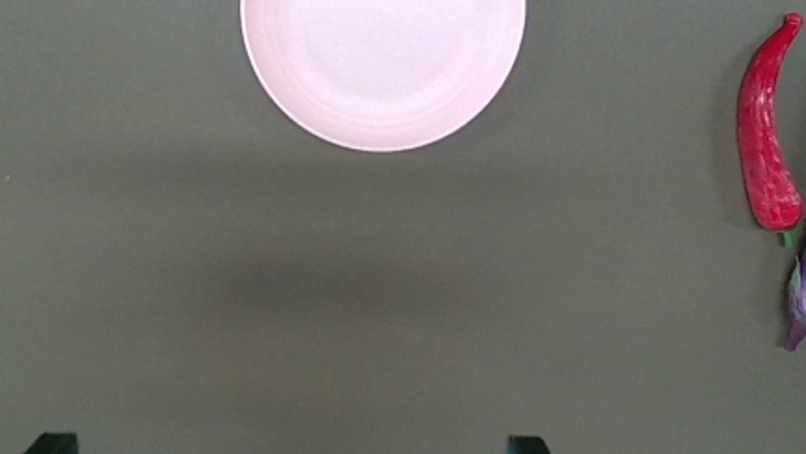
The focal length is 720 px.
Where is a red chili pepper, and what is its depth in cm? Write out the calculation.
Position in the image: (773, 194)
Edge pixels: (769, 38), (769, 229)
Span in pixels = 229 − 38 = 191 px
True span ≈ 14.4 cm
Distance = focal length × true span ÷ span in pixels = 720 × 14.4 ÷ 191 = 54.3 cm
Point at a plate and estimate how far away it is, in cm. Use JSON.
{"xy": [384, 2], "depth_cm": 51.1}
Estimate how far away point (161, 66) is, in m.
0.532
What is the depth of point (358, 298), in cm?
57.1
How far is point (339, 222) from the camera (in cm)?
55.7
